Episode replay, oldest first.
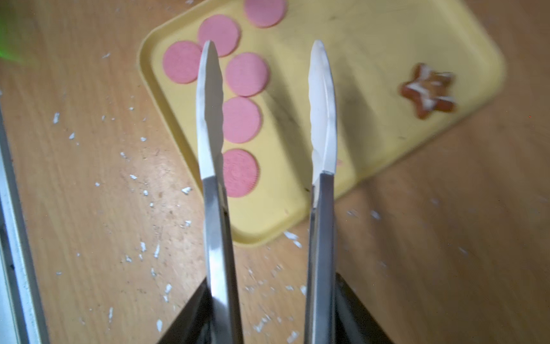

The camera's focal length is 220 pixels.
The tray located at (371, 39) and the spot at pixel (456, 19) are 9 centimetres apart.
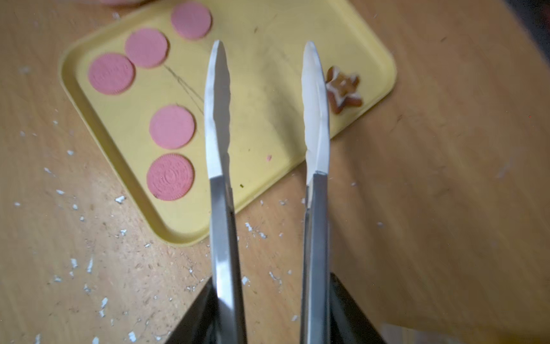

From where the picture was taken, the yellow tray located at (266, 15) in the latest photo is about 25 centimetres away.
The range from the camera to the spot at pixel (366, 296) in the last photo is 22 centimetres.
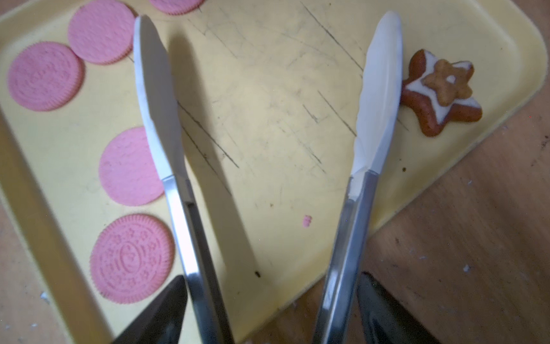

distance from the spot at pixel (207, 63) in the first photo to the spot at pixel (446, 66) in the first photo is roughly 24 centimetres
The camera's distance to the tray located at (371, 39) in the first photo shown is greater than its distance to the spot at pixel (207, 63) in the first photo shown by 11 centimetres.
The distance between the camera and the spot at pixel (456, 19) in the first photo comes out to 22 centimetres.
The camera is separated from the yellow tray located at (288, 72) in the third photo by 14 centimetres.
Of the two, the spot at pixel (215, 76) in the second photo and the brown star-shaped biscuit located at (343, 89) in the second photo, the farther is the brown star-shaped biscuit located at (343, 89) in the second photo.
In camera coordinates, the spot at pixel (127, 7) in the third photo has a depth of 13 centimetres.
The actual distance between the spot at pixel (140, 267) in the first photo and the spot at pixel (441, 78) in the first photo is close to 32 centimetres.
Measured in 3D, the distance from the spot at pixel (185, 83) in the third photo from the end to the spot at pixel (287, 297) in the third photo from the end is 21 centimetres.
